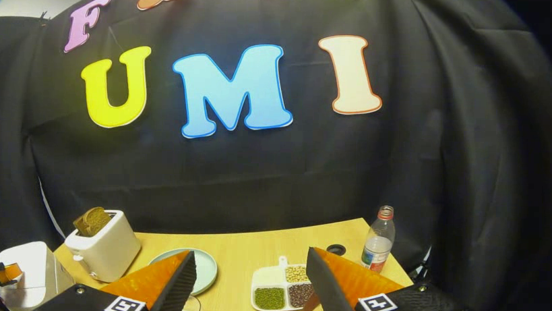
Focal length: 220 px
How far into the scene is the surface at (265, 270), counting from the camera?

18.1in.

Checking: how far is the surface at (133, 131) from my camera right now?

24.4in.

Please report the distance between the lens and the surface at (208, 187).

26.8in.

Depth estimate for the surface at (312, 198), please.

27.6in.

